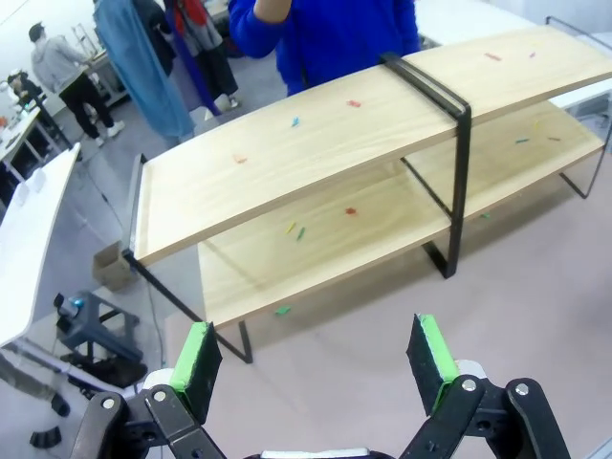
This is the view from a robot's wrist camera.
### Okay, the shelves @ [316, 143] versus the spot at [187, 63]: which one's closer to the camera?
the shelves @ [316, 143]

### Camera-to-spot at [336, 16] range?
approx. 76 cm

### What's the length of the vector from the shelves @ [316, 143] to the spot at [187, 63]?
approx. 258 cm

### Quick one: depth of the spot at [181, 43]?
approx. 231 cm

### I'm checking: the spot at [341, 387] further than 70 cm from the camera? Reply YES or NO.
NO

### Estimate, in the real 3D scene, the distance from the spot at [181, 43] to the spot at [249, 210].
approx. 262 cm

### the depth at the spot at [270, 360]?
approx. 61 cm

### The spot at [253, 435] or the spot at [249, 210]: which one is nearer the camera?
the spot at [249, 210]

